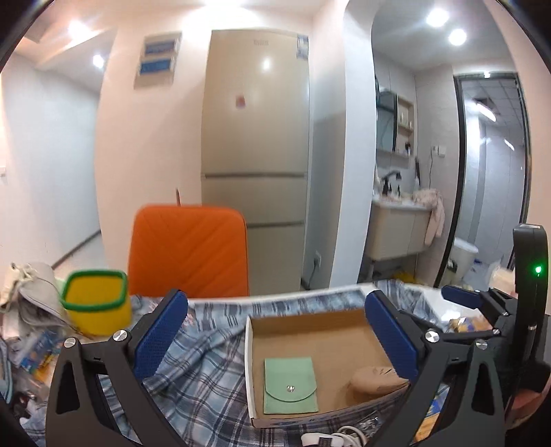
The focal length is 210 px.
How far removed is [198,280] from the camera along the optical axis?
49.9cm

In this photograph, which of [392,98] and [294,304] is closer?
[294,304]

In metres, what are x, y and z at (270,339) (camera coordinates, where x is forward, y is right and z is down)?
(0.322, -0.007, 0.184)

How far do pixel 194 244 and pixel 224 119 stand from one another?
2.084ft

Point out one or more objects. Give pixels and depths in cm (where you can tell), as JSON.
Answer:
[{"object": "yellow green-rimmed container", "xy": [97, 302]}, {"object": "rumpled blue plaid cloth", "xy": [193, 363], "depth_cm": 24.1}]

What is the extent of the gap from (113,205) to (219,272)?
1.327 meters

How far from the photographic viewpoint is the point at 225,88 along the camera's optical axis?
79.3 cm

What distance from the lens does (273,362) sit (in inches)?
10.50

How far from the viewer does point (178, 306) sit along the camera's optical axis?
94 millimetres

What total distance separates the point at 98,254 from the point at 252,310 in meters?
2.775

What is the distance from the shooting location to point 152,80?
1.037 meters

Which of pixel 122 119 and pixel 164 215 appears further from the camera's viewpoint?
pixel 122 119

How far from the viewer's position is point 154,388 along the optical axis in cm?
17.2

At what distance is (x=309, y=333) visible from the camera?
1.104 ft

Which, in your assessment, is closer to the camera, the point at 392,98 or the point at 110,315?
the point at 110,315

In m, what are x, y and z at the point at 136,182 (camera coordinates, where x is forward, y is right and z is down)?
(1.243, -0.970, -0.333)

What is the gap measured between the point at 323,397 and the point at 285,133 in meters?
0.986

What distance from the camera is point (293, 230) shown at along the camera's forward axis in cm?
107.9
